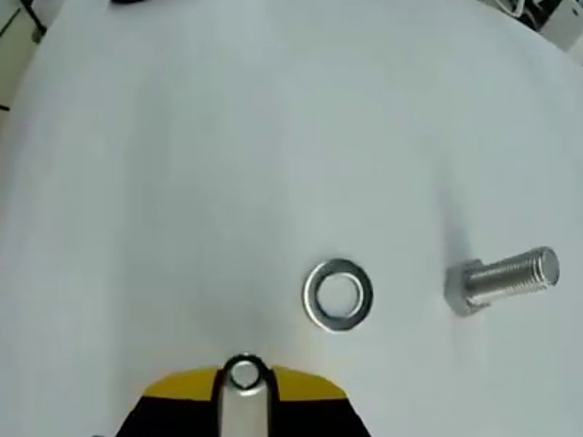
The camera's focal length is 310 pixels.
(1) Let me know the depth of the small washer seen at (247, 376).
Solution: It's roughly 12.3cm from the lens.
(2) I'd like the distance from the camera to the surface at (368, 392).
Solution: I'd estimate 13.1cm.
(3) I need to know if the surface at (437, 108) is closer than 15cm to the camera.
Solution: No.
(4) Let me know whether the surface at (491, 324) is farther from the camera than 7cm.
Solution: Yes.
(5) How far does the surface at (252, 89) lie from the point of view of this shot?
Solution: Around 17.8cm.
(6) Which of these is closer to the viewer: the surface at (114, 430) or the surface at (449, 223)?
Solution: The surface at (114, 430), by the look of it.
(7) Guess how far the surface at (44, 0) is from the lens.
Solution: The surface at (44, 0) sits about 51.1cm away.
